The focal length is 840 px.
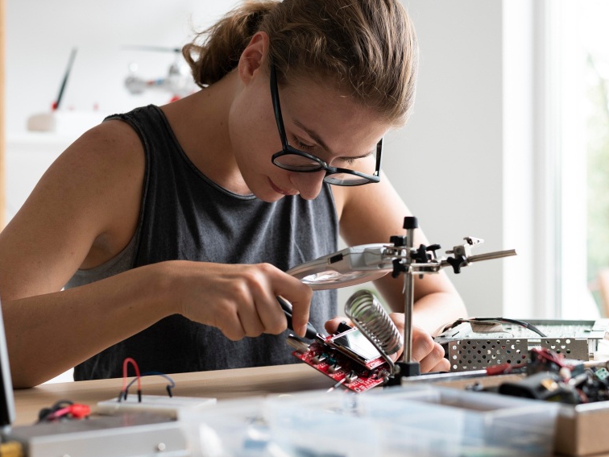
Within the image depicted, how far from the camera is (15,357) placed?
1078 mm

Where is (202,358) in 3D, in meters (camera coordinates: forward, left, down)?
(1.39, 0.17, 0.22)

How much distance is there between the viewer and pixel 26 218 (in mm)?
1198

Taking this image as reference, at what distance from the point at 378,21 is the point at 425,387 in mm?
631

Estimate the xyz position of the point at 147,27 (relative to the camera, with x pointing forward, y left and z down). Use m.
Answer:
(3.03, 0.57, -0.72)

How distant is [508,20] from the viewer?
2729 millimetres

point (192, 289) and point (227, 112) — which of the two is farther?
point (227, 112)

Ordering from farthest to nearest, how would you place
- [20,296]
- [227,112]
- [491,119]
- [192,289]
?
1. [491,119]
2. [227,112]
3. [20,296]
4. [192,289]

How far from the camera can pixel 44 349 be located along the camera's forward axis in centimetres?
108

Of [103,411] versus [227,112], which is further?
[227,112]

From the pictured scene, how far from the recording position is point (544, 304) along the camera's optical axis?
2797 mm

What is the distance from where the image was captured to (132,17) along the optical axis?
3.00m

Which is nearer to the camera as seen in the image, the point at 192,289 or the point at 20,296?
the point at 192,289

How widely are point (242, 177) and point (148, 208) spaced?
210 millimetres

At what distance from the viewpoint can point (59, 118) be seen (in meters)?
2.60

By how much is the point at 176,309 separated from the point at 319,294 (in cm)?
63

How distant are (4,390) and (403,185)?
2.47 m

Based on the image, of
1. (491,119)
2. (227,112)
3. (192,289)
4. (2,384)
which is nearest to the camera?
(2,384)

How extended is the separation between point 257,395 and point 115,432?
345 mm

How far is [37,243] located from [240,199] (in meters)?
0.42

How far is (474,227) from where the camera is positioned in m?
2.83

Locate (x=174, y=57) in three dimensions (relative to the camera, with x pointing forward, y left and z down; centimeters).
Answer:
(305, 47, -62)

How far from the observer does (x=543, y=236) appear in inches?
110
